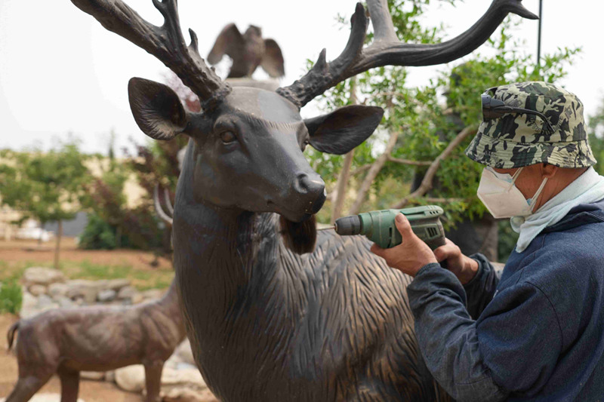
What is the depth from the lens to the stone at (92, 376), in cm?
745.3
